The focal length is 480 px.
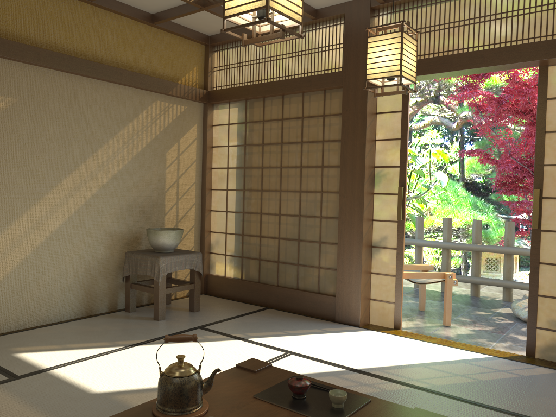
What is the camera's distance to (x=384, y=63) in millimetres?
2688

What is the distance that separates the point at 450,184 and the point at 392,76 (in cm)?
775

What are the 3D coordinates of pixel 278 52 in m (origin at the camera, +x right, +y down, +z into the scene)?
(0.00, -1.64, 5.06)

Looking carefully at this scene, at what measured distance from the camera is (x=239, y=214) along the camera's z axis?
5.42 m

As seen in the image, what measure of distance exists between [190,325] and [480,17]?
3539 mm

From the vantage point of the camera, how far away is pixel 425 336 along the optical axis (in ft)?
13.8

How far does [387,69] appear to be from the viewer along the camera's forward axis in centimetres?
267

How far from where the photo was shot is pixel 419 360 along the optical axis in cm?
353

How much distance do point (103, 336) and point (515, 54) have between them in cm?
387

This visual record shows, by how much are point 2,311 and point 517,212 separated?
20.4 ft

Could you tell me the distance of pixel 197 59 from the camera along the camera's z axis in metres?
5.52

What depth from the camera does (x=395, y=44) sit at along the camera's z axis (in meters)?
2.65

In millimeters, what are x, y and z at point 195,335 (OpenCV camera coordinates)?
(-324, 500, 1898)

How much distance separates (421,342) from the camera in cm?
398

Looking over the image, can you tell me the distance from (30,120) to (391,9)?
3.27 meters

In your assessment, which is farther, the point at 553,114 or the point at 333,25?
the point at 333,25

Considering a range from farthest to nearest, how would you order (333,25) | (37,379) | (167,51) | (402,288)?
(167,51), (333,25), (402,288), (37,379)

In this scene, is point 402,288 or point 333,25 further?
point 333,25

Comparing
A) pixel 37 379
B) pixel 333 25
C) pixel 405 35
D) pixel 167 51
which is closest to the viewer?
pixel 405 35

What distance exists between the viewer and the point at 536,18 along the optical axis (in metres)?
3.60

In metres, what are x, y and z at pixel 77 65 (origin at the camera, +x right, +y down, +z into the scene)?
(-1.79, -1.27, 4.30)

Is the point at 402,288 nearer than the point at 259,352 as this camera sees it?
No

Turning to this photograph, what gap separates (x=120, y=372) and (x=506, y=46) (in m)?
3.62
